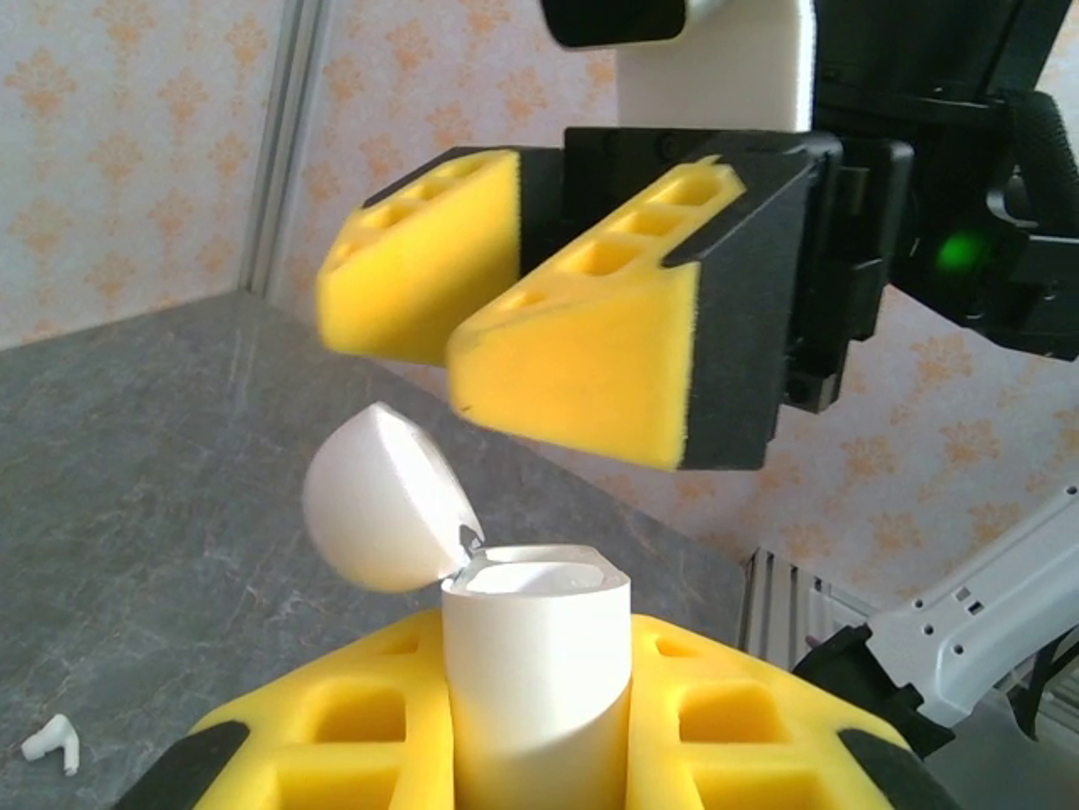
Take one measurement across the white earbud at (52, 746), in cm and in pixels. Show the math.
Actual span ≈ 2.9 cm
Opposite edges: (39, 730), (75, 773)
Span in the image = sqrt((75 - 39)^2 + (773 - 730)^2) = 56 px
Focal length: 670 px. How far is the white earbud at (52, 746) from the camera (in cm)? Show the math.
Distance from the camera = focal length * actual span / span in the image = 670 * 2.9 / 56 = 34.7 cm
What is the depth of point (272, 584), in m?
0.487
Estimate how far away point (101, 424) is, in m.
0.558
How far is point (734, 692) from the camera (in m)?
0.070
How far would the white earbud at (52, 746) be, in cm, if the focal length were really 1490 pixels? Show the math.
Distance from the camera = focal length * actual span / span in the image = 1490 * 2.9 / 56 = 77.2 cm
